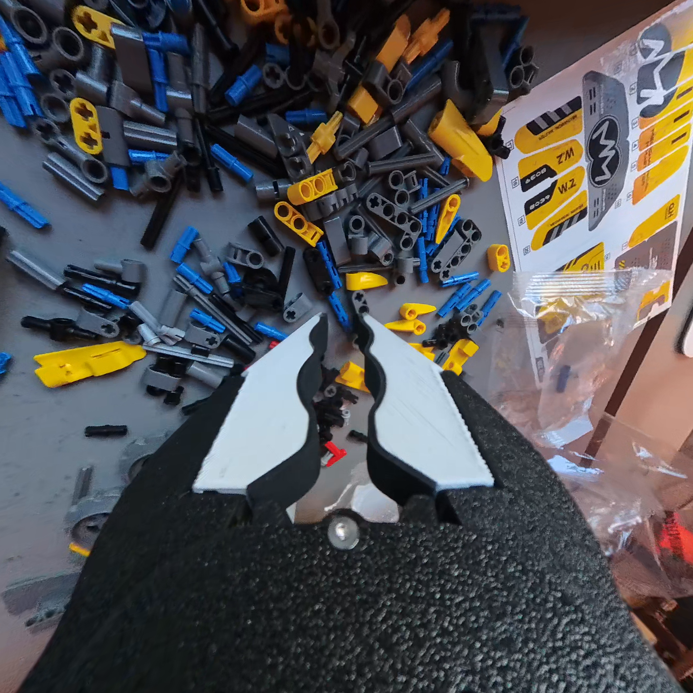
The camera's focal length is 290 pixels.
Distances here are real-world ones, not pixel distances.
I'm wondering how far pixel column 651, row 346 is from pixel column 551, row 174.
7.9 inches
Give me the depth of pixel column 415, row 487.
2.6 inches
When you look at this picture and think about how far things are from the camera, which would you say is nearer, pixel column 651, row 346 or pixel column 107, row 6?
Pixel column 107, row 6
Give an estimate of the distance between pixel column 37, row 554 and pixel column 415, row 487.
9.1 inches
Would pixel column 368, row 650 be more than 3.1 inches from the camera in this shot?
No
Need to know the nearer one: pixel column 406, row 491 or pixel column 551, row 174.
Pixel column 406, row 491
